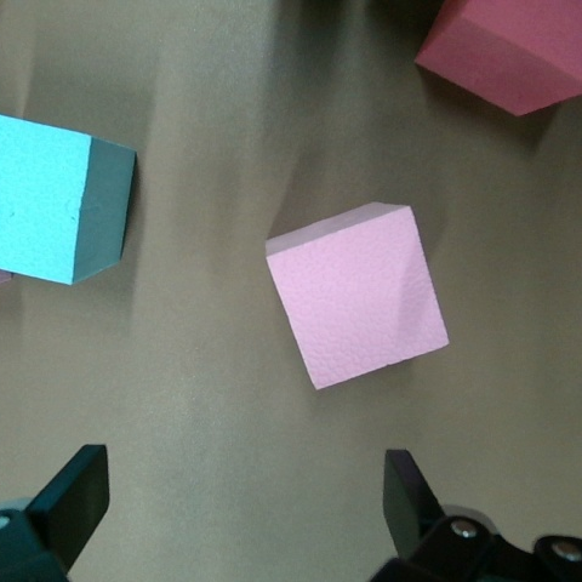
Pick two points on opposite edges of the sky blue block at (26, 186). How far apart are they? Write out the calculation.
True size ≈ 5.8 cm
Edges: (8, 270), (41, 125)
Size in pixels = sqrt((41 - 8)^2 + (270 - 125)^2) = 149 px
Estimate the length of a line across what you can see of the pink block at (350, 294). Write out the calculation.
True size ≈ 5.8 cm
Edges: (287, 316), (427, 268)
Size in pixels = sqrt((427 - 287)^2 + (316 - 268)^2) = 148 px
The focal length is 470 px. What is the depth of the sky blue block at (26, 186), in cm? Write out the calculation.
Distance from the camera = focal length * true size / size in pixels = 470 * 5.8 / 149 = 18.3 cm
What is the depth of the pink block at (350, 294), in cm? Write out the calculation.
Distance from the camera = focal length * true size / size in pixels = 470 * 5.8 / 148 = 18.4 cm
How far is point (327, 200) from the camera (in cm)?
24.1
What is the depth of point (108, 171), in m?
0.20
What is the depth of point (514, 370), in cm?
26.0
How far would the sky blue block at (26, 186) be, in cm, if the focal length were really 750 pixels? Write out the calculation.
Distance from the camera = focal length * true size / size in pixels = 750 * 5.8 / 149 = 29.2 cm
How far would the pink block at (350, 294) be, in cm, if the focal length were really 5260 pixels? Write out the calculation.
Distance from the camera = focal length * true size / size in pixels = 5260 * 5.8 / 148 = 206.1 cm
